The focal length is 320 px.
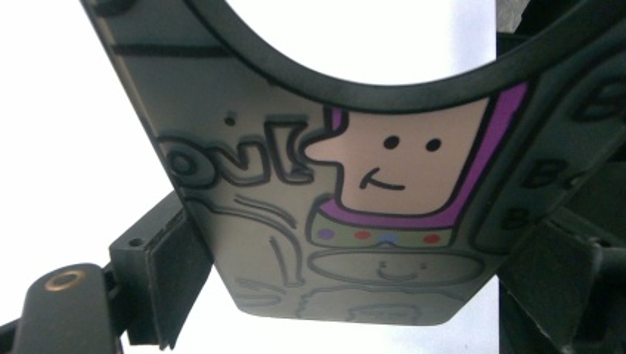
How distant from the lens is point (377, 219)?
64 millimetres

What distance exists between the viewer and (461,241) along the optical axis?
0.069m

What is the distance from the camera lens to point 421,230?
0.066 metres

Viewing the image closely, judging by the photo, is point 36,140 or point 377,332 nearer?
point 377,332

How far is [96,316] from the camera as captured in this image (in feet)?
0.171

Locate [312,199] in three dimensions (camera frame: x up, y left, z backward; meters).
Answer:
(-0.004, 0.000, -0.060)

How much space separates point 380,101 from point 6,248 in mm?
217

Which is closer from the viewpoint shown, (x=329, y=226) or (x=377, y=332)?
(x=329, y=226)

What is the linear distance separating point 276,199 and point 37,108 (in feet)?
0.658

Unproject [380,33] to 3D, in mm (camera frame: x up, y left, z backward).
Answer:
(85, -39, -188)

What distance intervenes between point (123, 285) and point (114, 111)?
0.502 ft

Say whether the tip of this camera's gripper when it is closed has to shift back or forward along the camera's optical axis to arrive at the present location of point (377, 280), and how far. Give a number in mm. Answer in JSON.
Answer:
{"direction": "back", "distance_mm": 27}

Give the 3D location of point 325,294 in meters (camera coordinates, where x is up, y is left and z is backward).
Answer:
(-0.035, -0.004, -0.095)

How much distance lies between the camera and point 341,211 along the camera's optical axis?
0.204 ft

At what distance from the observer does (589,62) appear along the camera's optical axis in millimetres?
38

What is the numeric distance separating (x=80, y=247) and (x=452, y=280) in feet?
0.591

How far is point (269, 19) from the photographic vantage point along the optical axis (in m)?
0.193

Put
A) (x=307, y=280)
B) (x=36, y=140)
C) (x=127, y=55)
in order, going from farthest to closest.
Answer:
1. (x=36, y=140)
2. (x=307, y=280)
3. (x=127, y=55)

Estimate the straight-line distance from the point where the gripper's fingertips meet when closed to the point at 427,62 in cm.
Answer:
11.5

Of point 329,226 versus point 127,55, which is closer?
point 127,55

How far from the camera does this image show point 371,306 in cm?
10.0

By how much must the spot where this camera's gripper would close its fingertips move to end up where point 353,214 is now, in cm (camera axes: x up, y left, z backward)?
(0.0, 0.2, 5.1)

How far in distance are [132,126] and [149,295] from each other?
0.478 feet

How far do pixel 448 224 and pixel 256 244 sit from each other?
4.2cm

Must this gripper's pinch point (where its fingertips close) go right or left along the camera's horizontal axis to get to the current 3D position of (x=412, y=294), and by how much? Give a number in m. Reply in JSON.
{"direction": "right", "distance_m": 0.019}

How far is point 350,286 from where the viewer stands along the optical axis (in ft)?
0.295

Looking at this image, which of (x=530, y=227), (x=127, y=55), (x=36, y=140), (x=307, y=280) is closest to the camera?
(x=127, y=55)
